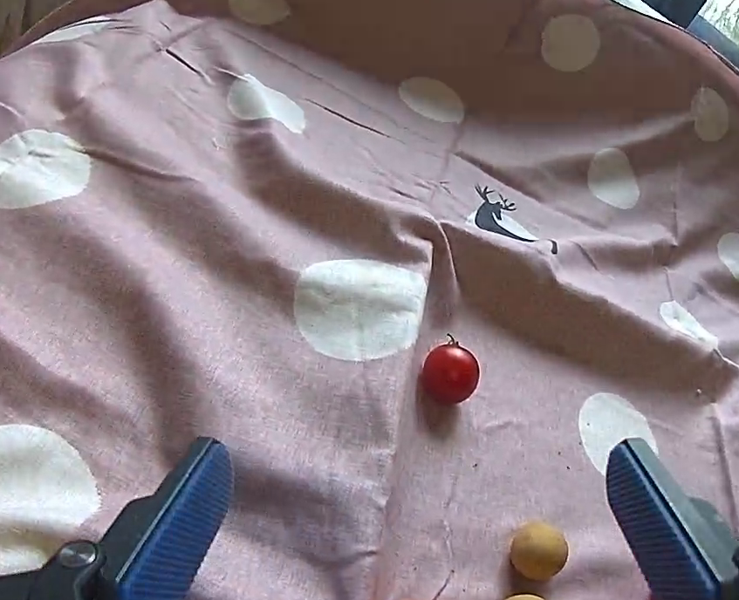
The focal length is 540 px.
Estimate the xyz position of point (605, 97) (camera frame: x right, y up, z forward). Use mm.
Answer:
(253, 224, 516)

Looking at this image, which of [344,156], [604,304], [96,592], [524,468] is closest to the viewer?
[96,592]

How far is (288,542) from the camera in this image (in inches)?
6.83

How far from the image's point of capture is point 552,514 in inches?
9.59

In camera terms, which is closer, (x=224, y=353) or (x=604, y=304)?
(x=224, y=353)

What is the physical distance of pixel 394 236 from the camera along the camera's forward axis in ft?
0.94

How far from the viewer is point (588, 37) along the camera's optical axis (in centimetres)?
50.3

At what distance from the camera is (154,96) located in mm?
326

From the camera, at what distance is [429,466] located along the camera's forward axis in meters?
0.24

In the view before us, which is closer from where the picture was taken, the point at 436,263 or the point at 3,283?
the point at 3,283

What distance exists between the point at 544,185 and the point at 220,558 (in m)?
0.41

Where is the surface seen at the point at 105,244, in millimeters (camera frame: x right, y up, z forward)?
(-128, 26, 235)

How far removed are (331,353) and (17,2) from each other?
1.746 ft

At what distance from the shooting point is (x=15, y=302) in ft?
0.66

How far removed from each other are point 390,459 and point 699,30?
138.7 centimetres

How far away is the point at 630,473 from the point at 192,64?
1.304ft

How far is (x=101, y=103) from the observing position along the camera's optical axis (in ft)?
0.96

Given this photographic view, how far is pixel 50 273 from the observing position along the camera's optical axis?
21.8cm

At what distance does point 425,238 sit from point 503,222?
0.423ft

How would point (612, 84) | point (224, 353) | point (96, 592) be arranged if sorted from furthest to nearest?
point (612, 84) > point (224, 353) > point (96, 592)

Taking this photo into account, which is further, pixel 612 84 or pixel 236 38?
pixel 612 84

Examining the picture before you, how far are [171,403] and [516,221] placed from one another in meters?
0.30

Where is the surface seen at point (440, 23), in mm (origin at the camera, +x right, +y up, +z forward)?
(67, 287, 500)
